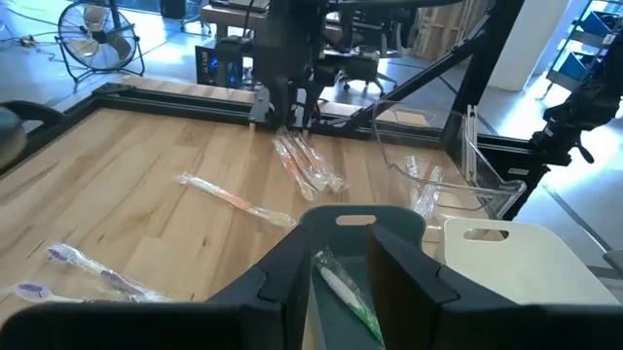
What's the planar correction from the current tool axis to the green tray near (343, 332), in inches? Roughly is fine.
1in to the right, 8in down
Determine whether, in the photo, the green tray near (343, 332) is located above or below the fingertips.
below
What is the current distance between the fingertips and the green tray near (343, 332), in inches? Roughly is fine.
10in
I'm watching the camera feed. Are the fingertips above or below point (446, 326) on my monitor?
above
